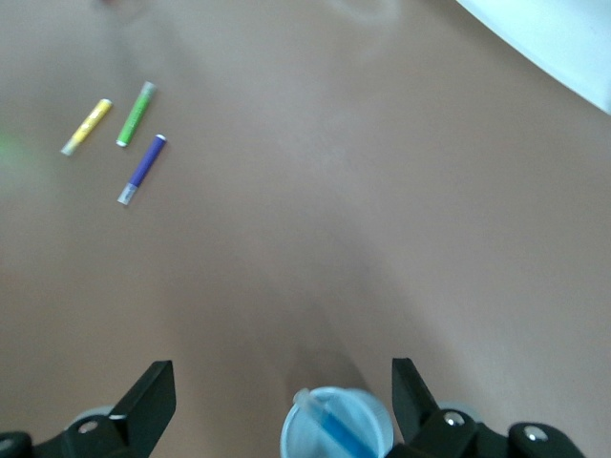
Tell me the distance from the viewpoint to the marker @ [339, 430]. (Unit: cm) It's 33.9 centimeters away.
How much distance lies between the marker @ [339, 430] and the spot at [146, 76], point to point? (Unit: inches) It comes to 27.4 inches.
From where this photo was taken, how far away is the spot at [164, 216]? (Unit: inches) Depth: 22.6 inches.
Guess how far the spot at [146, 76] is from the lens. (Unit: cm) It's roughly 70.7 centimeters from the lens.
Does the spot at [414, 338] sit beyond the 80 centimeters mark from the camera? no
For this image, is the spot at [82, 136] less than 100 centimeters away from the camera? yes
